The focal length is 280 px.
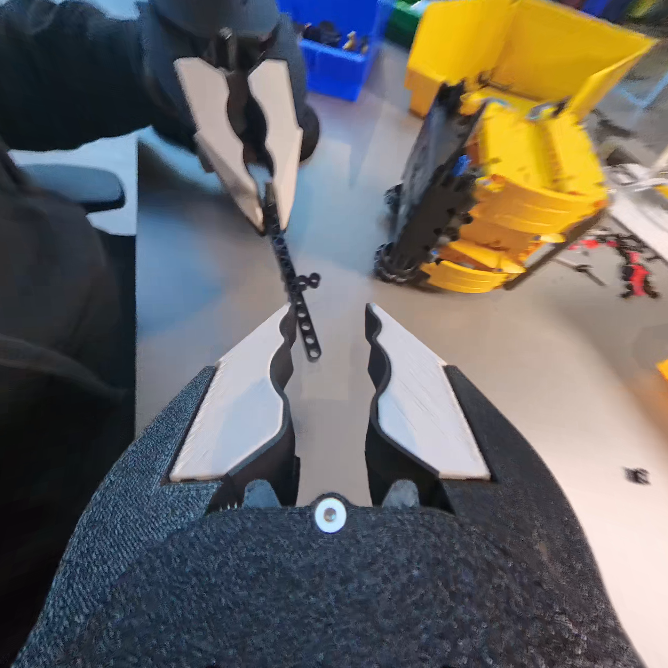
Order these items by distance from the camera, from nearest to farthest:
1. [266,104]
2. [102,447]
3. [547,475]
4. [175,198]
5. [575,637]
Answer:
[575,637] → [547,475] → [102,447] → [266,104] → [175,198]

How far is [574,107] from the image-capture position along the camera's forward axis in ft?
1.031

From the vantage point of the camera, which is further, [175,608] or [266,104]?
[266,104]

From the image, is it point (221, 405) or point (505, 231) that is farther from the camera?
point (505, 231)

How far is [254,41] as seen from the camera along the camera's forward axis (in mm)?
169

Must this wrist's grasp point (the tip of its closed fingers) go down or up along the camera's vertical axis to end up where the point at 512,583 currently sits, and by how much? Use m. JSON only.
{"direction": "down", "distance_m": 0.053}

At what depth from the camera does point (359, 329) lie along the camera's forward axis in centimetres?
21.4

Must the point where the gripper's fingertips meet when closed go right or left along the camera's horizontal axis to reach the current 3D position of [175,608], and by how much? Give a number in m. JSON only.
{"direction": "left", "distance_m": 0.023}

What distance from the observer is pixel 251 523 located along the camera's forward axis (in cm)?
5.0

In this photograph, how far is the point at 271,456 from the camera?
6.8 cm

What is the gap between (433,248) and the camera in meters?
0.202

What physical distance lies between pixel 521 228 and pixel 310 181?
218mm

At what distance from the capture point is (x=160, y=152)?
0.954 ft

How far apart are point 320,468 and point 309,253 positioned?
17.2 cm

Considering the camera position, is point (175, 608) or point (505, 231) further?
point (505, 231)

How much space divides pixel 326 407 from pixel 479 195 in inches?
6.04

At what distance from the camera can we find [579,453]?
0.615 feet

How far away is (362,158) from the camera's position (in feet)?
1.104

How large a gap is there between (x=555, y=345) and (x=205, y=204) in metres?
0.330

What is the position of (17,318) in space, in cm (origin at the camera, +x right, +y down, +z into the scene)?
(-15.1, -0.7, 13.4)

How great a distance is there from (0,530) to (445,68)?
0.652 meters

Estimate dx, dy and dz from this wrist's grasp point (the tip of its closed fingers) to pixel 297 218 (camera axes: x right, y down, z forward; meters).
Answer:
(-0.035, -0.096, 0.115)

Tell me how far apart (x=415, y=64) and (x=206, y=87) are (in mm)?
351

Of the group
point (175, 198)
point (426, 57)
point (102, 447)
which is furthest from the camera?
point (426, 57)

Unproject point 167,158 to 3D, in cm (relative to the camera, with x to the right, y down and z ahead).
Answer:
(-17.0, -17.9, 28.6)

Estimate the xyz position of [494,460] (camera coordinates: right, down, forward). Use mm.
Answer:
(37, 29, 65)

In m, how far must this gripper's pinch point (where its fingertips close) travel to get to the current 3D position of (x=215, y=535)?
0.117
